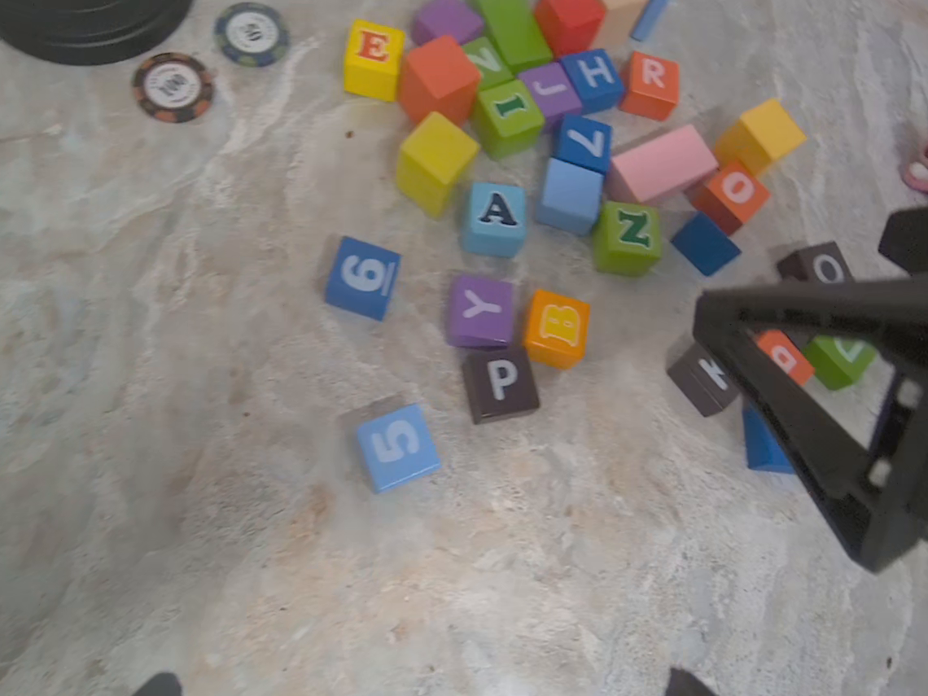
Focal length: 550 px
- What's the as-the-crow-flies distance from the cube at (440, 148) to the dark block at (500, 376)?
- Approx. 10.7 centimeters
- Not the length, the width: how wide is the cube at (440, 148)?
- Approx. 3.2 centimeters
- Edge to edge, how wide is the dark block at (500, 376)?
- Approx. 3.2 centimeters
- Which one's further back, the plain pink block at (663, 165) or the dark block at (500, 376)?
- The plain pink block
